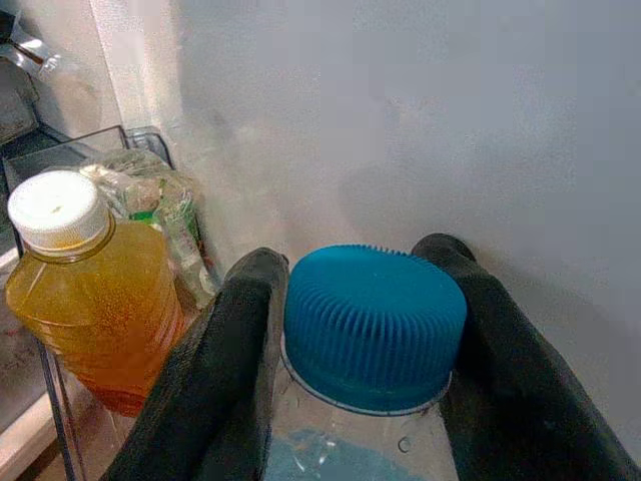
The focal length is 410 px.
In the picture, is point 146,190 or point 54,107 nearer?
point 146,190

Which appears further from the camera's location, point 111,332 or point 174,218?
point 174,218

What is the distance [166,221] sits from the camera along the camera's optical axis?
11.28 inches

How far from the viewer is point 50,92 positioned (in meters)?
0.393

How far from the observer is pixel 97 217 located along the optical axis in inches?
6.01

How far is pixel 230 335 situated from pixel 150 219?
25.0cm

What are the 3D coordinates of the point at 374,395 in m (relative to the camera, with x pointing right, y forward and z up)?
(0.009, 0.066, -0.025)

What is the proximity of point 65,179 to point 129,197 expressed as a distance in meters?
0.151

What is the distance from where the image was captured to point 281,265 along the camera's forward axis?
8.5 centimetres

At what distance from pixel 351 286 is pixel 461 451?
3.4 cm

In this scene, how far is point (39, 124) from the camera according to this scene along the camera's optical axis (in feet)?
1.456

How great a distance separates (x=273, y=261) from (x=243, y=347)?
0.026m

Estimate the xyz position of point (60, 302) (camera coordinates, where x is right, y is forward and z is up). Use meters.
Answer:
(-0.101, 0.158, -0.025)

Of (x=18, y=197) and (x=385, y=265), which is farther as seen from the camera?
(x=18, y=197)

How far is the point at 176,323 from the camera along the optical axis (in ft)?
0.783

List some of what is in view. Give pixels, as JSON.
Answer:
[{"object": "water bottle", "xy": [342, 455]}]

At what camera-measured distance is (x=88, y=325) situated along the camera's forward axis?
16.6cm

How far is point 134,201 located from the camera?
0.291 m
